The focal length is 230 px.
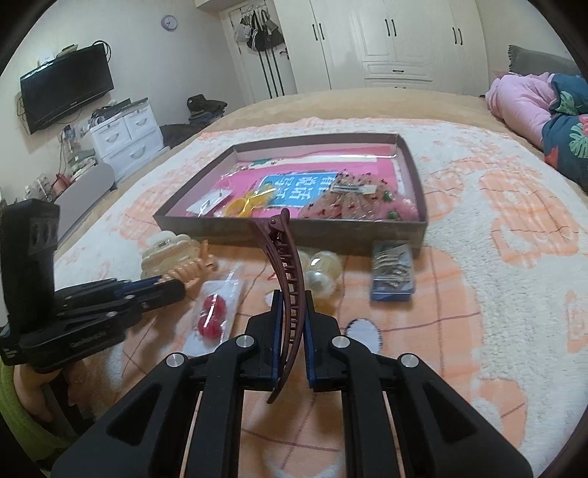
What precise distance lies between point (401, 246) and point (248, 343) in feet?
0.438

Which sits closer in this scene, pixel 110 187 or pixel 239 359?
pixel 239 359

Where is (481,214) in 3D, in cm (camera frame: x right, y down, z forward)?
(20.5, -3.0, 17.9)

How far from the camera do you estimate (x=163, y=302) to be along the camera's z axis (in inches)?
5.75

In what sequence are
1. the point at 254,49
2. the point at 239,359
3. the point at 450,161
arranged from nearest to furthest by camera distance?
1. the point at 239,359
2. the point at 450,161
3. the point at 254,49

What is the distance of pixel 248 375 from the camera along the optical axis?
0.065 metres

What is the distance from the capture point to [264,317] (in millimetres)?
93

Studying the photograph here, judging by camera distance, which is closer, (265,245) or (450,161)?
(265,245)

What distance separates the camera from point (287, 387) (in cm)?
11.4

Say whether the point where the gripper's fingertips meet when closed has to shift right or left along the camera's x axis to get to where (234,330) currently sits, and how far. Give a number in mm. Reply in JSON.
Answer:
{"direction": "left", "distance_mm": 43}

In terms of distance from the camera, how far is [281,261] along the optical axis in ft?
0.360

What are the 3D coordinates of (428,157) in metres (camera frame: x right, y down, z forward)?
(0.211, -0.131, 0.285)

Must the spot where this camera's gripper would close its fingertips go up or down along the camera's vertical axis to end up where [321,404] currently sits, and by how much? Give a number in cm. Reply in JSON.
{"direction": "down", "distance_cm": 5.4}

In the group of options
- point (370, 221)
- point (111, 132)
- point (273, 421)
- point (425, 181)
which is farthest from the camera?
point (111, 132)

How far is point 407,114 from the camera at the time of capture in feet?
1.772

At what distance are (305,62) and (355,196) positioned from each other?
262.8 centimetres

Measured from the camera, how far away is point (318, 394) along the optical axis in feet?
0.349

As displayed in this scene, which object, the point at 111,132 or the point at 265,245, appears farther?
the point at 111,132

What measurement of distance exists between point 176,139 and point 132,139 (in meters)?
0.384

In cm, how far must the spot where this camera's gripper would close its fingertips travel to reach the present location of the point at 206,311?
6.3

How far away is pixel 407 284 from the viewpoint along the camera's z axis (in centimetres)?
13.8

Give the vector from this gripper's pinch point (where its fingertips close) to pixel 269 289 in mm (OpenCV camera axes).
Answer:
(-19, 1, 49)

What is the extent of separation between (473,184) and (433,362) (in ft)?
0.797

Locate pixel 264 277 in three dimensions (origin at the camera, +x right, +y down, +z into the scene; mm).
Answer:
(-24, 30, 190)

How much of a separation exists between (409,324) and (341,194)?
13.7 centimetres

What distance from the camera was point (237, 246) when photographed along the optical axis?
23.0cm
